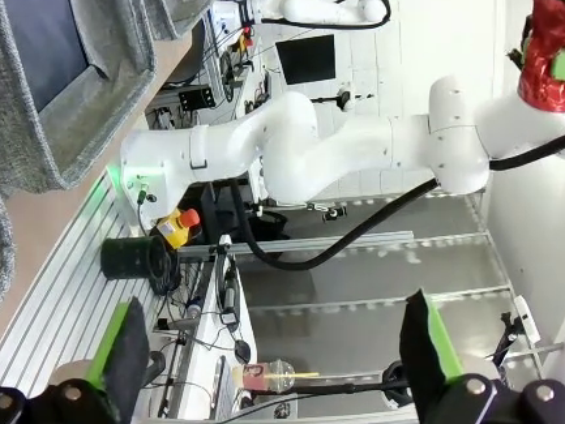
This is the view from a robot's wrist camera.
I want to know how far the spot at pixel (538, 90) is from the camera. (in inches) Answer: 12.6
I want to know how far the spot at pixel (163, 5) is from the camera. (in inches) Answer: 22.8
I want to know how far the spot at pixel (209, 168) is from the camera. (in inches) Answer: 35.8
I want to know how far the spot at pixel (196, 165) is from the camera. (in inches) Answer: 35.5
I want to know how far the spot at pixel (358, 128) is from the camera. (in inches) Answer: 32.5
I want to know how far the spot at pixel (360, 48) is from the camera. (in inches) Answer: 135.4
